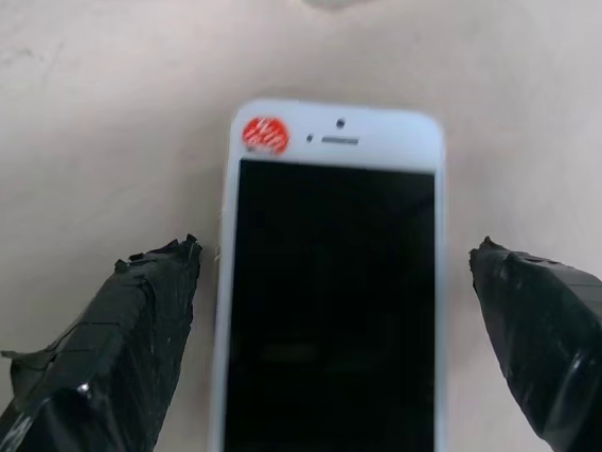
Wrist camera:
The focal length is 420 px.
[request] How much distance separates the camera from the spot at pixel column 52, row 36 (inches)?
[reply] 4.2 in
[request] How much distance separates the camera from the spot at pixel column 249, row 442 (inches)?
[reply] 3.5 in
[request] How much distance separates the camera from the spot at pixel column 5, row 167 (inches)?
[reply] 3.9 in
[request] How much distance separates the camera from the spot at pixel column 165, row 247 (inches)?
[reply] 3.8 in
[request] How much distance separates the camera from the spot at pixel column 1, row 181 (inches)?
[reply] 3.9 in
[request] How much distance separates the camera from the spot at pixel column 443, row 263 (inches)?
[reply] 4.0 in
